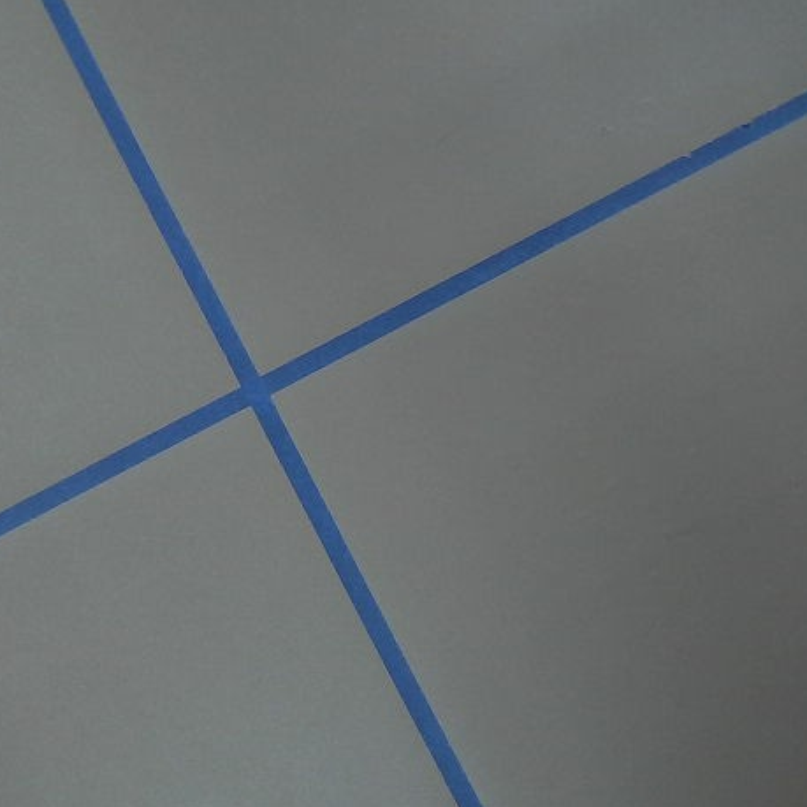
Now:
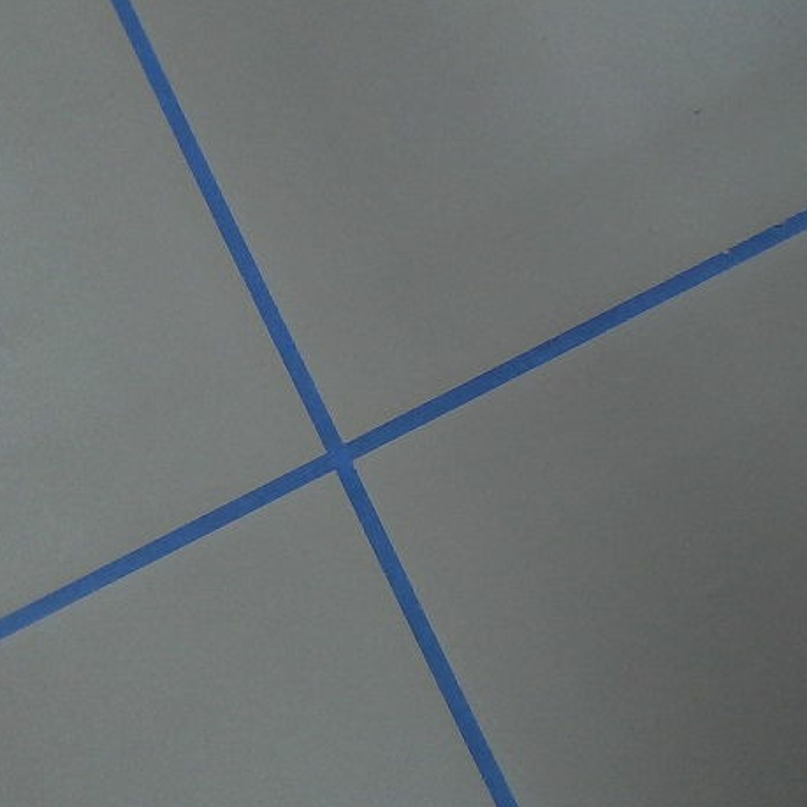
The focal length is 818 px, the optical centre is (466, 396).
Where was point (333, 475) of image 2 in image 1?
[248, 412]
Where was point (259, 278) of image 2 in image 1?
[157, 186]
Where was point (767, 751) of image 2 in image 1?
[727, 700]
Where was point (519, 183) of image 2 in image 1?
[456, 75]
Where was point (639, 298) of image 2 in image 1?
[591, 207]
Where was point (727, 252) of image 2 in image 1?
[689, 155]
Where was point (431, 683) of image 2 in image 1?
[364, 637]
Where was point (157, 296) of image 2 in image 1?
[38, 208]
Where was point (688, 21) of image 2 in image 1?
out of view
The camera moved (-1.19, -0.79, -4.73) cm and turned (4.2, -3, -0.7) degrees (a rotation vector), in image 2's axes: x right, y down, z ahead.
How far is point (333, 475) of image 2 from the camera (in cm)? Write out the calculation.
In image 1: (248, 412)
Lens distortion: small
Corrected for the turn = (248, 412) rotated by (-4.2, 3, 0.7) degrees = (292, 469)
Parallax in x = 292 - 333 = -41 px
Pixels from centre = 292 - 466 = -174 px
Depth = (focal length * move right - pixels from centre * move ahead) / parallax = (818 * (-1.19) - (-174) * (-4.73)) / (-41) = (-973.42 - 823.02) / (-41) = -1796.44 / (-41) = 43.8 cm
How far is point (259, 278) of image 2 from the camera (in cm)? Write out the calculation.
In image 1: (157, 186)
Lens distortion: small
Corrected for the turn = (157, 186) rotated by (-4.2, 3, 0.7) degrees = (212, 249)
Parallax in x = 212 - 259 = -47 px
Pixels from centre = 212 - 466 = -254 px
Depth = (focal length * move right - pixels from centre * move ahead) / parallax = (818 * (-1.19) - (-254) * (-4.73)) / (-47) = (-973.42 - 1201.42) / (-47) = -2174.84 / (-47) = 46.3 cm
